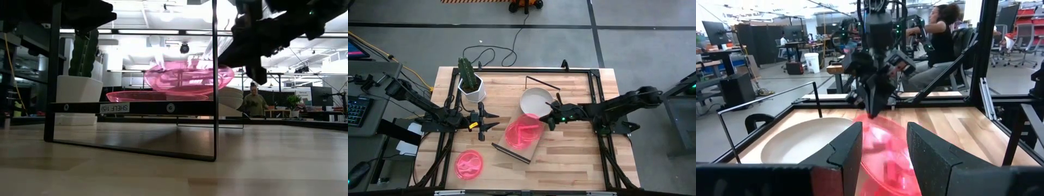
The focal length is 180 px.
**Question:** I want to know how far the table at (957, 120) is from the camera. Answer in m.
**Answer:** 0.59 metres

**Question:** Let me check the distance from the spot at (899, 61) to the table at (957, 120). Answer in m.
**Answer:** 0.38 metres

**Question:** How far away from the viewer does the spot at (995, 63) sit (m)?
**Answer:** 4.47 metres

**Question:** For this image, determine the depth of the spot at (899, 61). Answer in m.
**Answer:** 0.33 metres

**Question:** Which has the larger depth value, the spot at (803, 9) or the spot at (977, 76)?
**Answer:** The spot at (803, 9)

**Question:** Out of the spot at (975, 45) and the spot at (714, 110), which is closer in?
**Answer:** The spot at (975, 45)

